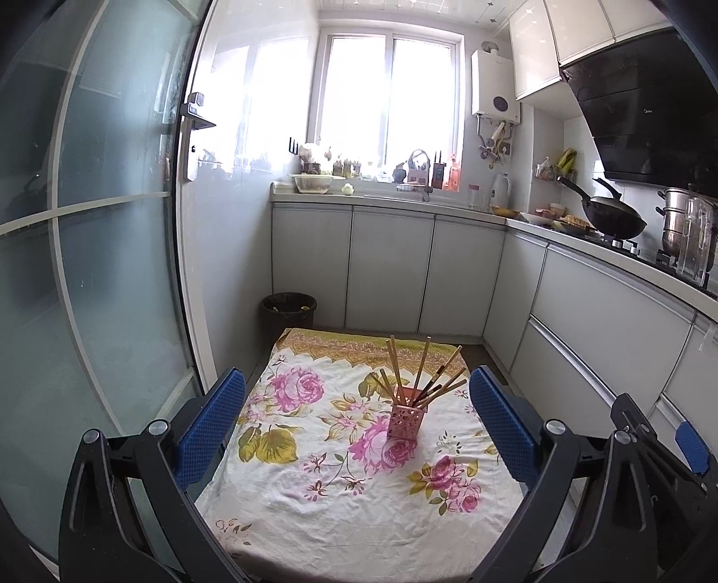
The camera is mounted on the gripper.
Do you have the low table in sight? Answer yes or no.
Yes
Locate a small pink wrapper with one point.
Not in the image
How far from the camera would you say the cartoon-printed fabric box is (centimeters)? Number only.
Not in the image
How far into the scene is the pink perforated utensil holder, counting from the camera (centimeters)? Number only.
53.3
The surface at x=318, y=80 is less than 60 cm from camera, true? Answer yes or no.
No
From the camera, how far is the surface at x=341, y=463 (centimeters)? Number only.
47.7
